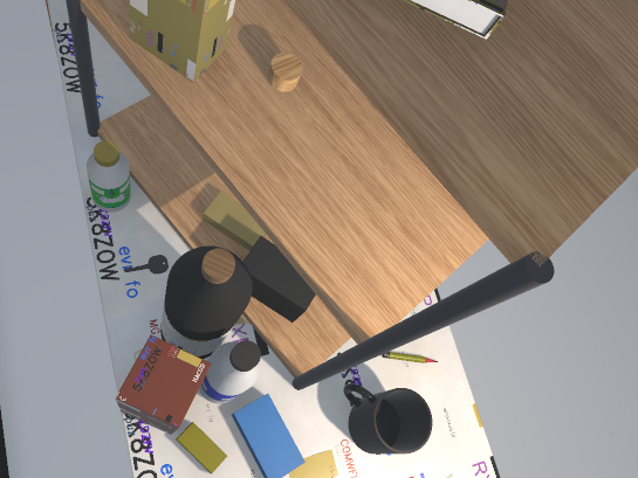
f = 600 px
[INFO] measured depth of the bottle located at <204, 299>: 58.5 cm
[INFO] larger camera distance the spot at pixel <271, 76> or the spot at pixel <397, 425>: the spot at pixel <397, 425>
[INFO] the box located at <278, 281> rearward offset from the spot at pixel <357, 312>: 19.7 cm
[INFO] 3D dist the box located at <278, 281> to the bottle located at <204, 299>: 21.4 cm
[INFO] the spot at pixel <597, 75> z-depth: 39.7 cm
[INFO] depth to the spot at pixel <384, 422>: 86.2 cm
